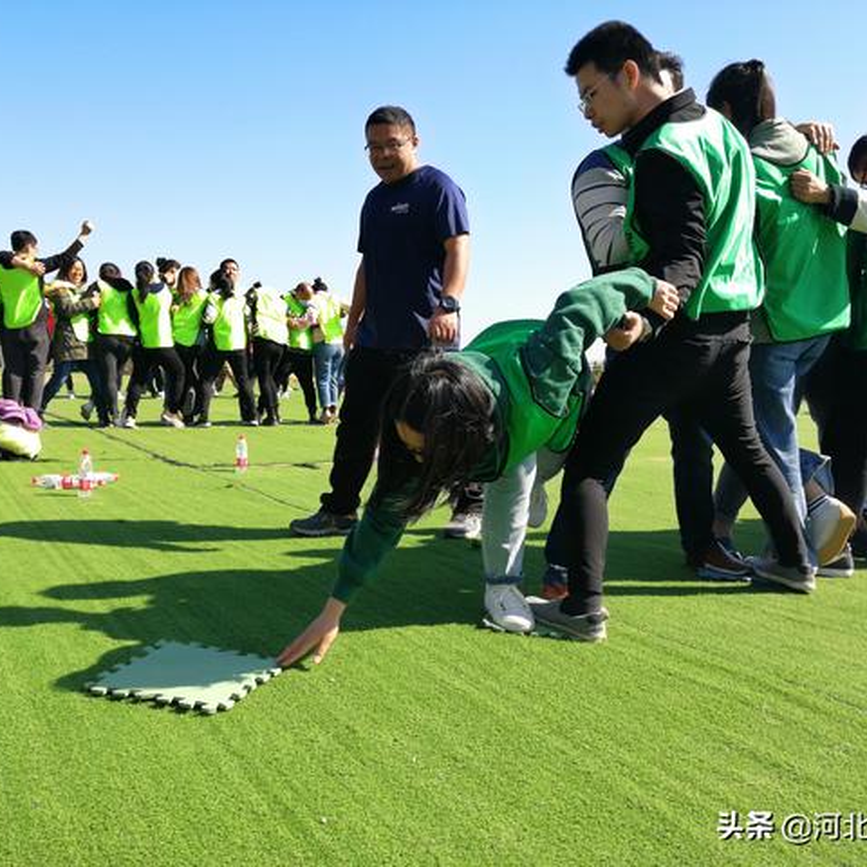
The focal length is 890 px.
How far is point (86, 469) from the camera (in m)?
5.715
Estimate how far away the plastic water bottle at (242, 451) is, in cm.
694.7
